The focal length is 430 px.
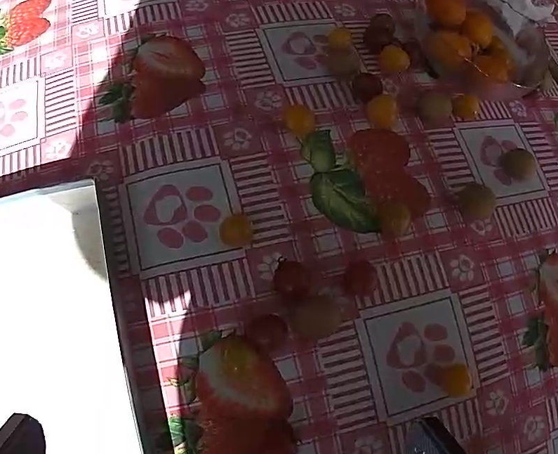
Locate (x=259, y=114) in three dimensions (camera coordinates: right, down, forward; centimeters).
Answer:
(-1.3, -8.1, 30.4)

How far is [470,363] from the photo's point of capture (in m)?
0.256

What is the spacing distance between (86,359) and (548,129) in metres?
0.416

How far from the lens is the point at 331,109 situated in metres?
0.313

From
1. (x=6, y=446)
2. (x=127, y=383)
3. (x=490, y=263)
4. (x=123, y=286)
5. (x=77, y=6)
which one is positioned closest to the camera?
(x=6, y=446)

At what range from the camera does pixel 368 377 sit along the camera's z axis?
24.6 cm

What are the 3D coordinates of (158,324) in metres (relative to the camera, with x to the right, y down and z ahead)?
(-0.071, 0.057, 0.244)

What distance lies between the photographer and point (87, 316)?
239 millimetres

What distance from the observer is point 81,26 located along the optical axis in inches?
12.93

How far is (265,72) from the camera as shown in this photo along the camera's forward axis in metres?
0.320

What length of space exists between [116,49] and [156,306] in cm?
21.7

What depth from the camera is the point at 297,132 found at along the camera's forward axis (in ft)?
0.957

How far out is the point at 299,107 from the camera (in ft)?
0.955

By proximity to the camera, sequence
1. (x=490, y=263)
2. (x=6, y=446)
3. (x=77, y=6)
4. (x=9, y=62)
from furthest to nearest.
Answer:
(x=77, y=6)
(x=9, y=62)
(x=490, y=263)
(x=6, y=446)

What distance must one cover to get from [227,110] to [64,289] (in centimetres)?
16.6

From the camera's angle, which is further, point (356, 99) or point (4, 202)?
point (356, 99)

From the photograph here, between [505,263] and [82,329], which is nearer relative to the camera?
[82,329]

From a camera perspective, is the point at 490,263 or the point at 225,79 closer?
the point at 490,263

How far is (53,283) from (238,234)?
12.2cm

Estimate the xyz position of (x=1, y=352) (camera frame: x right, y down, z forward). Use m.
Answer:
(-0.173, 0.074, 0.223)

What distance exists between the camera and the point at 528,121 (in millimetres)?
337

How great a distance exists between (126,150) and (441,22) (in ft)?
0.896

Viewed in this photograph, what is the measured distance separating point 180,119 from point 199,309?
0.445 feet
